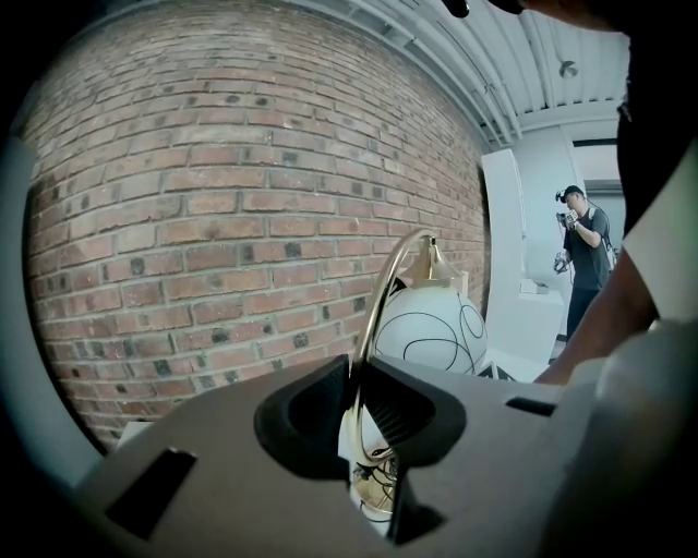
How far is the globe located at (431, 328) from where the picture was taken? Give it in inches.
Approx. 4.9 in.

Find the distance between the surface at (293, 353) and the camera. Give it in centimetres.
Approx. 40.0 cm.

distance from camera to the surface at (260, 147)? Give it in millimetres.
Approx. 303 mm.

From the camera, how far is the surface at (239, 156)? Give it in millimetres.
Approx. 283 mm.

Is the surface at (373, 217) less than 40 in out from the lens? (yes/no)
Yes.

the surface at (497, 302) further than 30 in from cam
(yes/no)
Yes.

